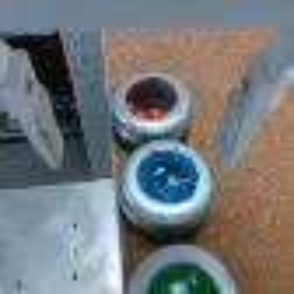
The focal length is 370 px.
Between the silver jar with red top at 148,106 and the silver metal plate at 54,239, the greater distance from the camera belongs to the silver metal plate.
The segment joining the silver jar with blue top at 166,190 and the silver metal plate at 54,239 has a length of 530 mm.
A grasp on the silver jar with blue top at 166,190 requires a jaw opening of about 62 mm.
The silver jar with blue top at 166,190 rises 44 mm from the work surface.
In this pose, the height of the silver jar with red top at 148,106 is 42 mm.
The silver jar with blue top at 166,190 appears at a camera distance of 246 mm.
